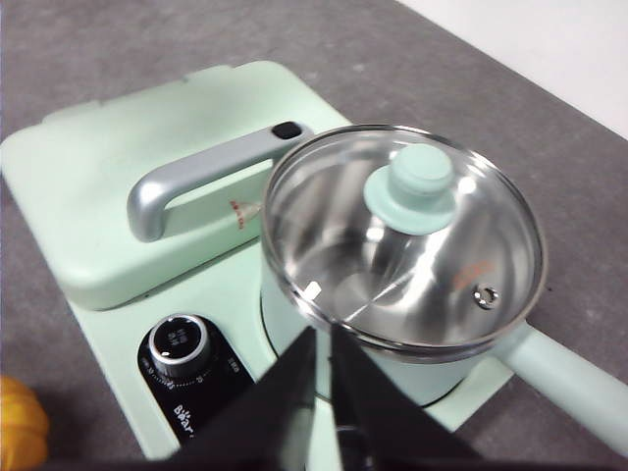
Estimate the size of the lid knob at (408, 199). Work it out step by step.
True span ≈ 4.2 cm
Edge pixels: (383, 220), (452, 165)
Span in pixels = √((452 − 383)² + (220 − 165)²) = 88 px
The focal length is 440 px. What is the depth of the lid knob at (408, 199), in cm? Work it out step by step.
Distance = focal length × true span / span in pixels = 440 × 4.2 / 88 = 21.0 cm
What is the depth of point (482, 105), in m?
0.58
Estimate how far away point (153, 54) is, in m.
0.57
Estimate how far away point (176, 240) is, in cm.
28.9
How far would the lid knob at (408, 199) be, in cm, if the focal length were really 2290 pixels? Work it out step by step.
Distance = focal length × true span / span in pixels = 2290 × 4.2 / 88 = 109.3 cm
